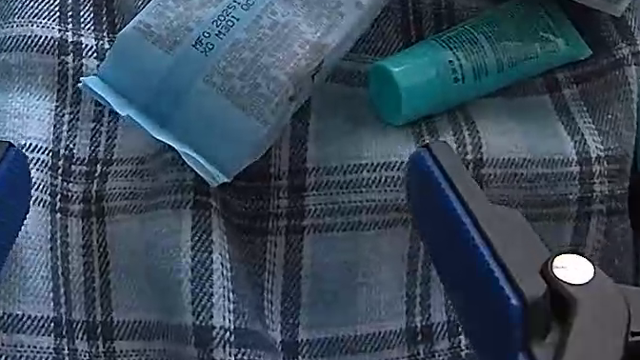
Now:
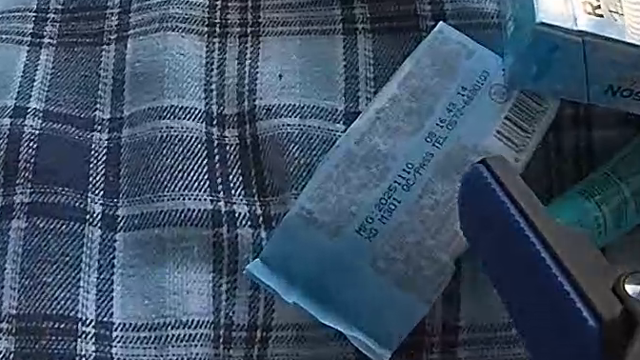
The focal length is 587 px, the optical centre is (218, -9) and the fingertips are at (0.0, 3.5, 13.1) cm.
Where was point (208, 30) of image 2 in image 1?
out of view
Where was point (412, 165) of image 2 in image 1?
out of view
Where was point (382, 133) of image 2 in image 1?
out of view
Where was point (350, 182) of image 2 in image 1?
[190, 1]
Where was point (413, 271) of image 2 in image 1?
[249, 88]
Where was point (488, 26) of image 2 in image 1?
out of view
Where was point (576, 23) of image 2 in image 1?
out of view
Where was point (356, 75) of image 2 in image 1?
out of view
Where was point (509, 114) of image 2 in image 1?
out of view
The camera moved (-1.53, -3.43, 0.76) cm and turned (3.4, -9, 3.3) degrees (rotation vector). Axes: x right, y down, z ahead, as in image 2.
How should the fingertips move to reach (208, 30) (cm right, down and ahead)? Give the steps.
Same point in image 1: out of view, so can't triangulate
Depth ≈ 18.5 cm
Right of the camera = (x − centre x) × depth / focal length = (208 − 218) × 18.5 / 587 = -0.3 cm
Down from the camera = (y − centre y) × depth / focal length = (30 − (-9)) × 18.5 / 587 = 1.2 cm
From the fingertips = (right, down, depth) − fingertips = (-0.3, 1.2, 18.5) − (0.0, 3.5, 13.1) = (-0.3, -2.3, 5.4) cm
Between the fingers? no
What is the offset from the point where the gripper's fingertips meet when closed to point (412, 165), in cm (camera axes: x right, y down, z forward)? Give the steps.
Same point in image 1: out of view, so can't triangulate
Depth ≈ 12.7 cm
Right of the camera ≈ 4.5 cm
Down from the camera ≈ 4.1 cm
From the fingertips = (right, down, depth) − fingertips = (4.5, 4.1, 12.7) − (0.0, 3.5, 13.1) = (4.5, 0.6, -0.4) cm
Between the fingers? maybe
